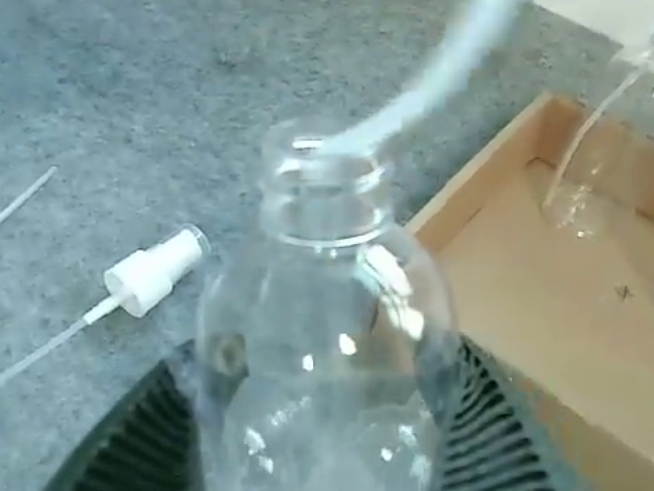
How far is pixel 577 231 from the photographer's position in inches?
11.89

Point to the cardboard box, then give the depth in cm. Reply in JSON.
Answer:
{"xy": [520, 294], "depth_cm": 27.6}

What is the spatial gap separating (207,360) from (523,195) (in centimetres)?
24.5

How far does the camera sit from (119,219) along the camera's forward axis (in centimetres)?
29.2

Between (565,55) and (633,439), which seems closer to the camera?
(633,439)

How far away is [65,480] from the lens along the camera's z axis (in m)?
0.08

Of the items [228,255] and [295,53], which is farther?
[295,53]

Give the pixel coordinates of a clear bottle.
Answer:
(320, 355)

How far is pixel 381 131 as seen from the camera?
343 millimetres

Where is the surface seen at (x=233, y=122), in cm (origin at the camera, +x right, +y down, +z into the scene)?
(-5.1, -6.8, 34.1)

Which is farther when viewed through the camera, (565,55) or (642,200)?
(565,55)

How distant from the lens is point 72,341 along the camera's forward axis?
0.25 m

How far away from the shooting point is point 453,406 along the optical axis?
104 mm

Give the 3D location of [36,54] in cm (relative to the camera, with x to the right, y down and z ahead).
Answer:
(-16.9, -11.1, 36.6)

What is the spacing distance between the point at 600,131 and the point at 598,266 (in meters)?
0.07

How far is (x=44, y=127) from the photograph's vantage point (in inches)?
12.93

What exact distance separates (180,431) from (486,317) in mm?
192

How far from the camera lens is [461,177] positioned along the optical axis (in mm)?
266

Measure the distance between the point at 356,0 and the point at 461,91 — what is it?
115 mm
